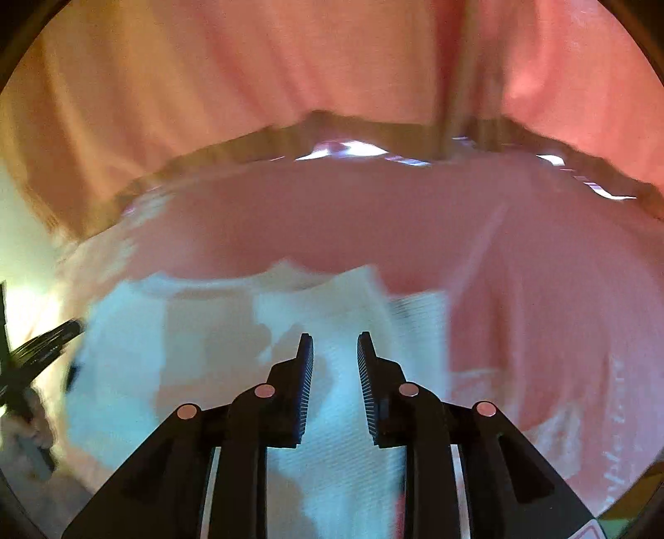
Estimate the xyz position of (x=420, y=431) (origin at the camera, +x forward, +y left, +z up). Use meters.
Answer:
(0.061, -0.025, -0.042)

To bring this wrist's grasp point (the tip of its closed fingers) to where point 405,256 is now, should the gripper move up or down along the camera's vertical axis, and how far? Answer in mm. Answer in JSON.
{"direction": "up", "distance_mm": 64}

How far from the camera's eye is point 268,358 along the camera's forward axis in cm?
21.3

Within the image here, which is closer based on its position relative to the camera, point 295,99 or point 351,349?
point 351,349

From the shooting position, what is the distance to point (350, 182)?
14.39 inches

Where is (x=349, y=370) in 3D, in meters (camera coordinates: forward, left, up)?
(0.198, -0.015, -0.071)

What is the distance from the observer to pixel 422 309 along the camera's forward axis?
218mm

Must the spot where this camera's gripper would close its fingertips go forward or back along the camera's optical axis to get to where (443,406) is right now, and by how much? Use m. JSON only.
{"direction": "back", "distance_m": 0.059}

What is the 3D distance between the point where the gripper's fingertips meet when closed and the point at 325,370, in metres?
0.080

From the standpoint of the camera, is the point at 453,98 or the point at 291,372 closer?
the point at 291,372

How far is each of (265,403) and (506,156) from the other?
50.2 cm

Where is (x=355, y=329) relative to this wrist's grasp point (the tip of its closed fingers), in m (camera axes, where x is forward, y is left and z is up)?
(0.084, -0.019, -0.004)

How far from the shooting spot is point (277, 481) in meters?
0.158

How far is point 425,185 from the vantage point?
0.333 meters

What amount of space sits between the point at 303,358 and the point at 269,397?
2.9 cm

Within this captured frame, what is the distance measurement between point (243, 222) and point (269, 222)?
4.4 centimetres

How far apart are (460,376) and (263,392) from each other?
174 millimetres

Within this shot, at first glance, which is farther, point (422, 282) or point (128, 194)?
point (128, 194)

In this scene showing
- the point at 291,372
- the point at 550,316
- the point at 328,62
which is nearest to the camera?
the point at 291,372

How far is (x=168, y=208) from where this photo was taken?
1.401 ft

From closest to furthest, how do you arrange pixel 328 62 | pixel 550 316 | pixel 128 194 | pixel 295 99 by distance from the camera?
pixel 550 316, pixel 328 62, pixel 295 99, pixel 128 194

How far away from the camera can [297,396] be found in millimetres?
81

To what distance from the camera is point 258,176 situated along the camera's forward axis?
1.356 ft

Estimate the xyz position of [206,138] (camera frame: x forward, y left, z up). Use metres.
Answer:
(0.391, 0.230, 0.267)

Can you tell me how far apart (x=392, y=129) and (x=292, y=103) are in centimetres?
16.5

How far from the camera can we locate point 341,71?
0.893 ft

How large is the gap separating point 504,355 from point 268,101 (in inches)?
18.05
